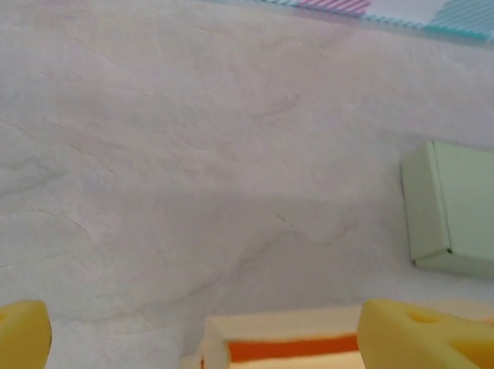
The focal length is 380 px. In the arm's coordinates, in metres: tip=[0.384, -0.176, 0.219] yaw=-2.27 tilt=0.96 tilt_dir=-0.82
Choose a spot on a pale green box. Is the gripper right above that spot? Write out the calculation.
Pale green box: at (466, 210)
Spot straight below the gripper: (154, 360)
Offset right in the image: about 0.243 m
Offset up in the image: about 0.106 m
Image right, in the arm's axes = (cos(yaw), sin(yaw)) = (cos(-2.27), sin(-2.27)) = (-0.644, -0.765)
Image up, in the arm's axes = (-sin(yaw), cos(yaw)) = (0.765, -0.644)
Move = offset right * image right + offset up * image up = 0.243 * (-0.644, -0.765) + 0.106 * (0.765, -0.644) = (-0.075, -0.254) m
Target = tip + move = (0.384, -0.176) + (-0.075, -0.254) = (0.309, -0.430) m
Distance to move = sqrt((-0.075)^2 + (-0.254)^2) = 0.265 m
Lined up (within 0.02 m)? 0.265 >= 0.02, so no
